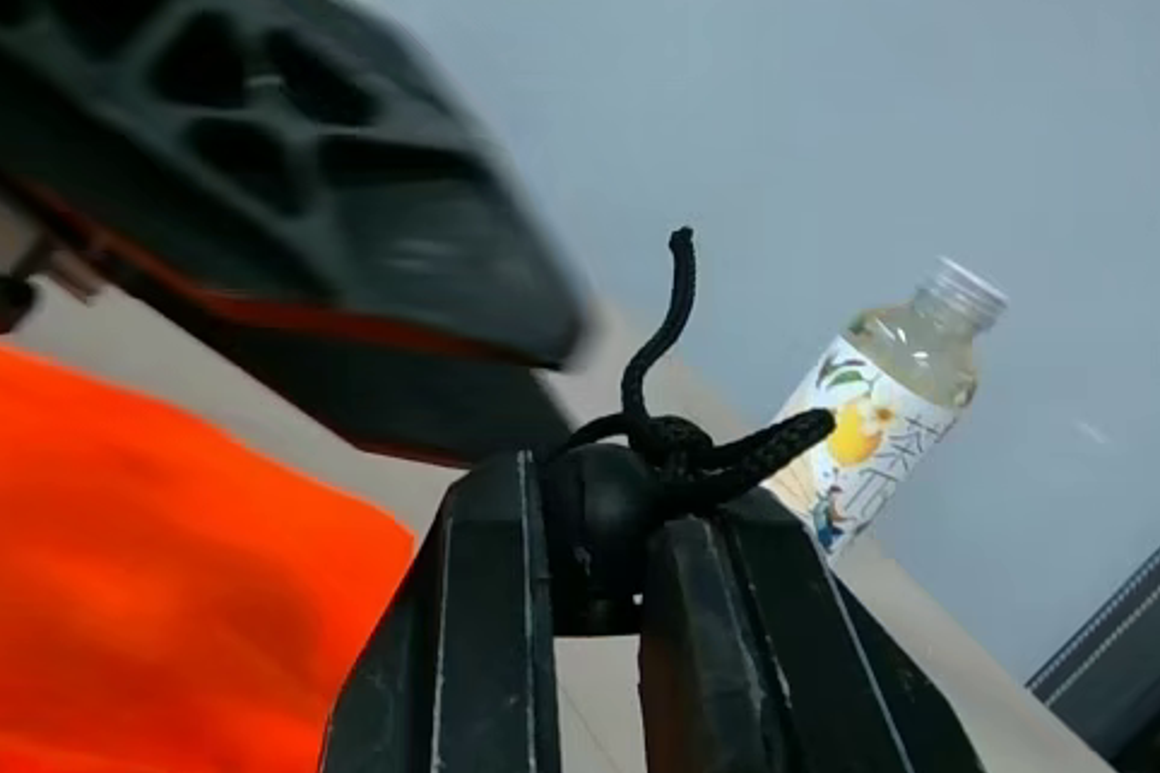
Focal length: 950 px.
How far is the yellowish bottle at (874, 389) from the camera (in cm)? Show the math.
Real size ≈ 6.4 cm
Edge pixels: (827, 349), (935, 441)
Size in pixels = √((935 − 827)² + (441 − 349)²) = 142 px
Depth = focal length × real size / size in pixels = 950 × 6.4 / 142 = 42.8 cm
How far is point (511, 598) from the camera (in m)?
0.07
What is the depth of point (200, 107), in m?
0.07
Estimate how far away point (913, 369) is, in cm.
42.6
